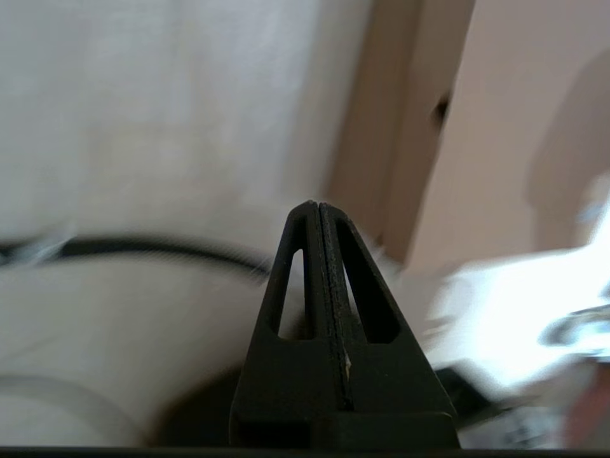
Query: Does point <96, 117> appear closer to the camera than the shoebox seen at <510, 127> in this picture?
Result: yes
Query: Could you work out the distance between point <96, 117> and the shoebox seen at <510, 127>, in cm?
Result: 38.7 centimeters
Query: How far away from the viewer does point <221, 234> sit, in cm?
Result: 47.0 centimeters
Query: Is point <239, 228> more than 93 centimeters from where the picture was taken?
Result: no
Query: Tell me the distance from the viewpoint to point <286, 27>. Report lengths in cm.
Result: 38.4 centimeters
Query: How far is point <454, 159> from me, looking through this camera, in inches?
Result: 15.5 inches
